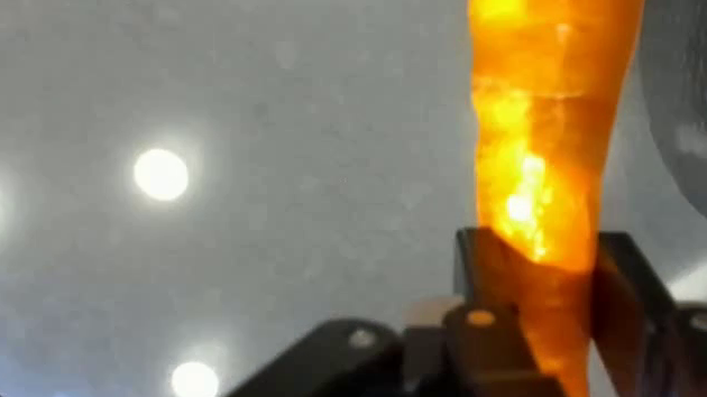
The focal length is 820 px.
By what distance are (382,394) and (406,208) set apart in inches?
11.79

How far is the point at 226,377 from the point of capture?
482mm

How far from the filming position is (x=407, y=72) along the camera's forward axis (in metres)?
0.381

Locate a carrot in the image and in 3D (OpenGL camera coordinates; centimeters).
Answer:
(570, 2), at (3.8, 3.4, -14.2)

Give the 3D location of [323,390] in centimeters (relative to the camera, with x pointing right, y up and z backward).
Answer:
(-0.4, -2.5, -10.7)

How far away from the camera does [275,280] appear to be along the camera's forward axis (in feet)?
1.463

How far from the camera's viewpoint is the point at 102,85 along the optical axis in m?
0.416

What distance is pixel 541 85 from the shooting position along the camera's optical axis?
0.149m

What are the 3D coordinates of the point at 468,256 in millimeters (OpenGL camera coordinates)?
(22, -11, -154)

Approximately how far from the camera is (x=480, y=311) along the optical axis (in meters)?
0.128

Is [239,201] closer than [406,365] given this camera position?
No

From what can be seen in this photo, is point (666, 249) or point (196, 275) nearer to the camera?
point (666, 249)

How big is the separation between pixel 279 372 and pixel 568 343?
0.069m

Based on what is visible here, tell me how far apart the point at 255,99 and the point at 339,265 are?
0.319 ft

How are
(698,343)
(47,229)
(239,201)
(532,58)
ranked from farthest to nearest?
(47,229) → (239,201) → (532,58) → (698,343)

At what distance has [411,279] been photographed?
1.406 feet

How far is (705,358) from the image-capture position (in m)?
0.115

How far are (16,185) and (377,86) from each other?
0.208 metres
